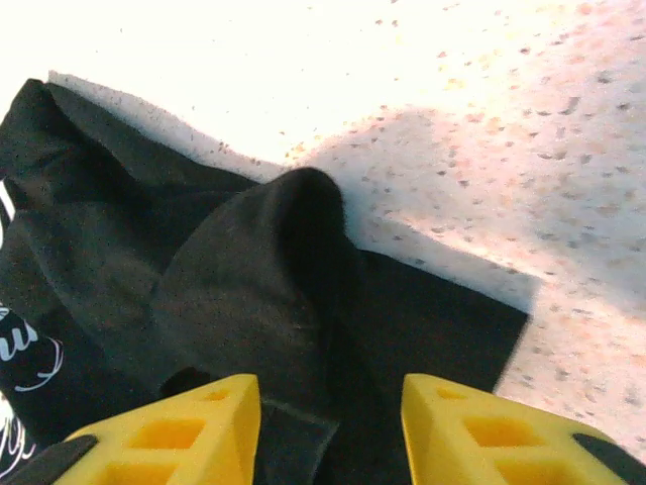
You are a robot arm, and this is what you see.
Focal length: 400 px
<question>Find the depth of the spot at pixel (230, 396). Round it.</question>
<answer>8 centimeters</answer>
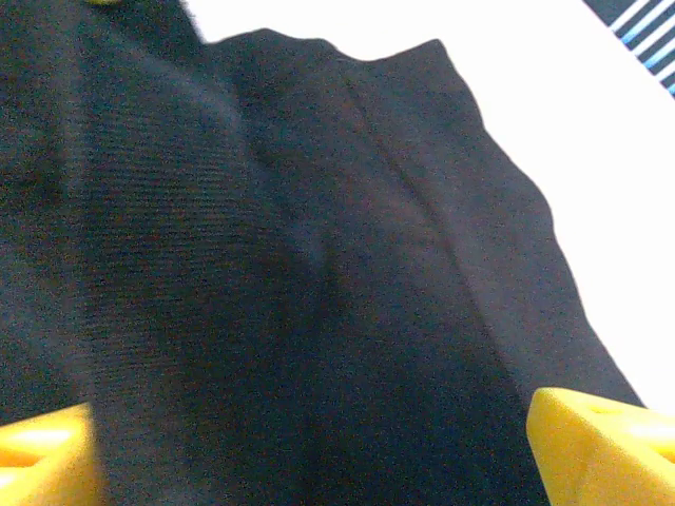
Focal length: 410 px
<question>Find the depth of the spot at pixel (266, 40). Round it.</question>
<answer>20 centimeters</answer>
